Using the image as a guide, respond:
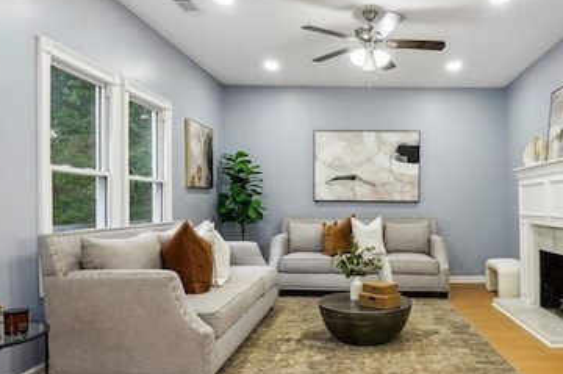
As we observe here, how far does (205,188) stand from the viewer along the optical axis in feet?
19.0

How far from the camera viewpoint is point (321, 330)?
371 cm

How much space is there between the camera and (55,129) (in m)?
3.32

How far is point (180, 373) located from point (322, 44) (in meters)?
3.38

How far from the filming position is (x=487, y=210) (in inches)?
228

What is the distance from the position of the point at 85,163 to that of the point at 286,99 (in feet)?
10.6

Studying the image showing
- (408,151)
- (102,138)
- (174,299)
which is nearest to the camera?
(174,299)

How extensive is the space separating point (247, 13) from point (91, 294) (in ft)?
8.47

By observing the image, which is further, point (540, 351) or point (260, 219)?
point (260, 219)

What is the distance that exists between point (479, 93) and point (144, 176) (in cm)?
446

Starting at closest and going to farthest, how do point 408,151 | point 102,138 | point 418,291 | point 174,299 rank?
point 174,299 < point 102,138 < point 418,291 < point 408,151

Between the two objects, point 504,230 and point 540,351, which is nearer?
point 540,351

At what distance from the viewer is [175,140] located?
16.4 feet

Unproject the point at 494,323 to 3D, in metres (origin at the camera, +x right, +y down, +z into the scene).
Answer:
(1.97, 1.25, 3.76)

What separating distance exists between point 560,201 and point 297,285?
9.77 feet

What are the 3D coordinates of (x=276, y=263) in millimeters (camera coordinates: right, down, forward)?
(-34, 917, 5278)

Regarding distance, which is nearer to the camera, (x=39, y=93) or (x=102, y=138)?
(x=39, y=93)

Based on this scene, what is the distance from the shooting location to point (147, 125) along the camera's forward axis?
4.71 m

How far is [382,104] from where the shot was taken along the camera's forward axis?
612cm

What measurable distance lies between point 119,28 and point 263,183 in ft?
9.51

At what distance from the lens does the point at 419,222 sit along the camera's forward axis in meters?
5.57

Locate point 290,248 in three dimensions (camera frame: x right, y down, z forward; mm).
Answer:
(143, 797, 5736)

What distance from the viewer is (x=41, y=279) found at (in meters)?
2.87
